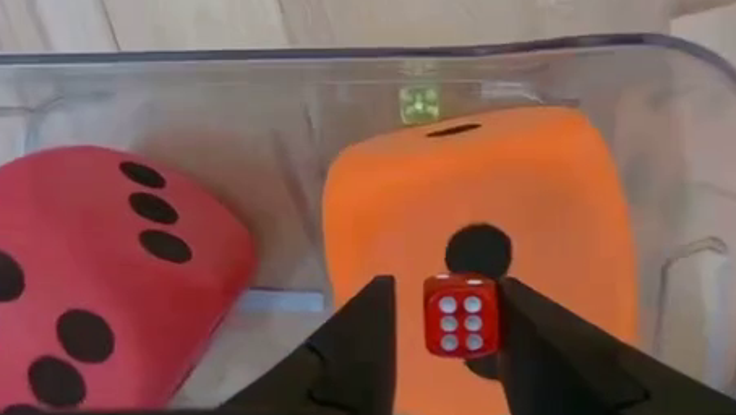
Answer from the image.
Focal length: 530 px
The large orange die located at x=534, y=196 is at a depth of 13.2 centimetres.
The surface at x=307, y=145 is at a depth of 21.5 centimetres.
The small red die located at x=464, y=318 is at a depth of 9.5 centimetres.
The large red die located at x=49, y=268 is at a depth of 13.7 centimetres.
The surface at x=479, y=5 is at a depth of 19.4 centimetres.
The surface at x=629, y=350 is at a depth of 7.2 centimetres.
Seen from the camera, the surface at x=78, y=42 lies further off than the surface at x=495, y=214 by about 8.4 centimetres.
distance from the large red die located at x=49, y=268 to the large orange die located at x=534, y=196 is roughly 12.4 centimetres
